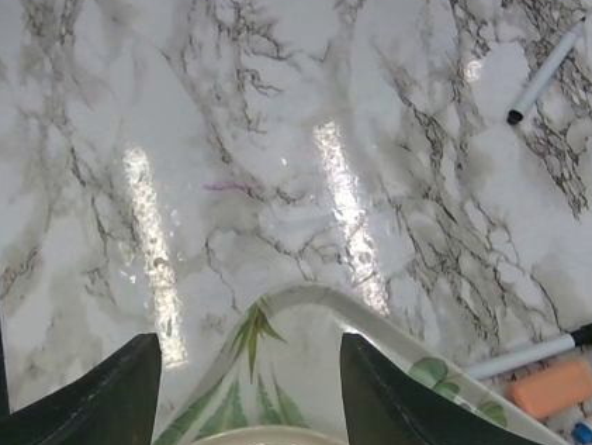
Q1. Tell the distance of the fingers tips to the white pen at [563, 49]. [centimetres] Leave out the unit.
A1. 32.7

